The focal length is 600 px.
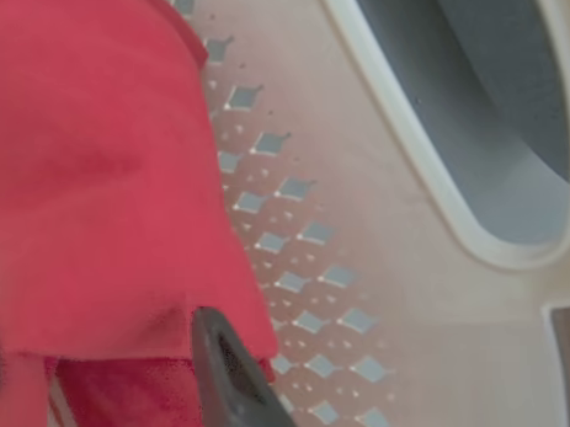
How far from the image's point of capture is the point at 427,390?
0.473 feet

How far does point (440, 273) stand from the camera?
0.458ft

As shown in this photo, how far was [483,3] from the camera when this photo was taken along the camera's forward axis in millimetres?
275

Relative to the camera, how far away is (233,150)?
0.152 metres

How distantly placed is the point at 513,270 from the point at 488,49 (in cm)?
17.8

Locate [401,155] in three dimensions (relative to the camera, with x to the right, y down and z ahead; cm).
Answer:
(2.2, -1.1, 13.6)

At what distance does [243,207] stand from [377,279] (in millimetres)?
36

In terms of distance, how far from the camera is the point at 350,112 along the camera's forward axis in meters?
0.136

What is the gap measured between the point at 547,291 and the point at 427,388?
0.107 feet

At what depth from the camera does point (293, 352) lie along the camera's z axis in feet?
0.535

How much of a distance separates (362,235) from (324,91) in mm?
33

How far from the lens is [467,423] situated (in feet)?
0.458

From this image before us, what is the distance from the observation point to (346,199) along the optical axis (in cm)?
14.4

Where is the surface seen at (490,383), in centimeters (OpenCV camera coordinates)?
(4.2, 3.6, 13.7)
